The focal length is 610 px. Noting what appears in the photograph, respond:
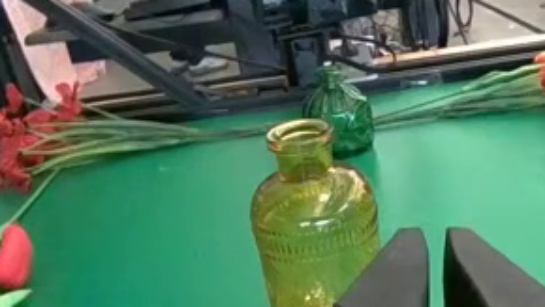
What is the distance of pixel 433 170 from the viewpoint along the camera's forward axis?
522 mm

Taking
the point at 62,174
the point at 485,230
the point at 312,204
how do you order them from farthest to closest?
the point at 62,174
the point at 485,230
the point at 312,204

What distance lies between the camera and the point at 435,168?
0.525m

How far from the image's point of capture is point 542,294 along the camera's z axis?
7.3 cm

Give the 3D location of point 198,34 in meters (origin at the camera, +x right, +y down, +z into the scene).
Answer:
(-0.131, -0.219, 1.174)

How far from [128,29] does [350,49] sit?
45.8 cm

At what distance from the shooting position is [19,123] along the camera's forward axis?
0.684m

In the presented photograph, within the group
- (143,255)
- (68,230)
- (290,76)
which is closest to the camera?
(143,255)

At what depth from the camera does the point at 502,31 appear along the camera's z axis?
4.252m

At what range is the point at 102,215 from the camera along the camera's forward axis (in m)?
0.561

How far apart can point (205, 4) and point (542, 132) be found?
779 millimetres

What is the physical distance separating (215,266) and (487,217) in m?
0.201

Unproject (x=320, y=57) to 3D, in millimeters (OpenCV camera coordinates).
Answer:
(60, -116, 741)

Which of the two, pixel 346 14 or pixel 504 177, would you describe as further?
pixel 346 14

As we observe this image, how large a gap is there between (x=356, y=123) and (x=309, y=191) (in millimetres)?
311

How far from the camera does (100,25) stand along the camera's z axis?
0.756 m

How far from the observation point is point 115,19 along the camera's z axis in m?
1.150

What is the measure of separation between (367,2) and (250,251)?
24.1 cm

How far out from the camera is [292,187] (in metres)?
0.282

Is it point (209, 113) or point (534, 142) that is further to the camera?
point (209, 113)

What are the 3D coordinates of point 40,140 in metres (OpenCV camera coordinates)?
(-0.234, -0.014, 0.680)

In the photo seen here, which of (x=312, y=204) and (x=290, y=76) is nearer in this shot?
(x=312, y=204)

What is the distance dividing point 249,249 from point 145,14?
0.794 m
